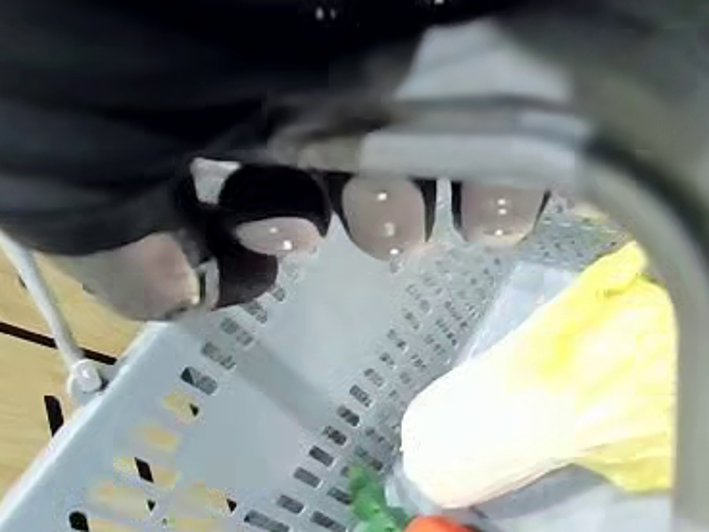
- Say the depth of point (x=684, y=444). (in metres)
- About 0.071 metres from the camera.
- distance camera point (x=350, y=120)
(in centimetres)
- Looks like 6.6 centimetres.
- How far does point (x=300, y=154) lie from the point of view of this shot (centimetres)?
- Depth: 7.0 centimetres.
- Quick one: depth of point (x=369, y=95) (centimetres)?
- It's roughly 6.4 centimetres from the lens.
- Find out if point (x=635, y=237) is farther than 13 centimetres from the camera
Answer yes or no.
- no
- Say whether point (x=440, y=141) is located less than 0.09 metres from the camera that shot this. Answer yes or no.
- yes
